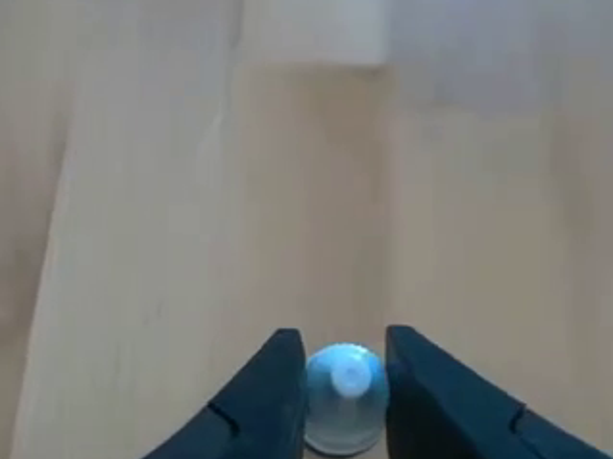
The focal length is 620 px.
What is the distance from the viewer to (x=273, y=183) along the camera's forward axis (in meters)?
0.17

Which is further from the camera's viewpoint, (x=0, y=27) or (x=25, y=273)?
(x=0, y=27)

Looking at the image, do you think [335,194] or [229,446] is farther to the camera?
[335,194]

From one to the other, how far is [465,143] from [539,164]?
2.1 centimetres

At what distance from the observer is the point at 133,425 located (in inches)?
5.75

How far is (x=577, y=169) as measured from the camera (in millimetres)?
177

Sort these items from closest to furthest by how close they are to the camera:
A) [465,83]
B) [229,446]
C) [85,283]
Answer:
1. [229,446]
2. [85,283]
3. [465,83]

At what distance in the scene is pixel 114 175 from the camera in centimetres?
17.2

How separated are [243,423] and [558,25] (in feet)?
0.57

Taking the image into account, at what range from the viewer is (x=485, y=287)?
0.533ft

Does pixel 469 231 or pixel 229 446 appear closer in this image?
pixel 229 446

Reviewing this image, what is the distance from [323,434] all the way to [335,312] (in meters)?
0.05

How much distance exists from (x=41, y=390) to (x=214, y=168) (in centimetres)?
7.4

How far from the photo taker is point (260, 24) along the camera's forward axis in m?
0.19

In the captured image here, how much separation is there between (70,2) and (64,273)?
3.62 inches

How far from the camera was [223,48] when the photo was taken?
0.19 metres

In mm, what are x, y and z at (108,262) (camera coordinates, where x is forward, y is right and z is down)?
(162, -53, 9)

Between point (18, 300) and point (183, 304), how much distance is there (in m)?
0.04

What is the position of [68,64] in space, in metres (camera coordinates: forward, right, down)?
(0.187, -0.073, -0.050)

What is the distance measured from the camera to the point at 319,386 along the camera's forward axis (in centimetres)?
10.7

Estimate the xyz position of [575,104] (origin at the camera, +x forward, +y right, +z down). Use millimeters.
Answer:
(185, 77, -36)

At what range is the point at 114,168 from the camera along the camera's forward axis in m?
0.17

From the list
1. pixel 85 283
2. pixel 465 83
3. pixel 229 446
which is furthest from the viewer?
pixel 465 83
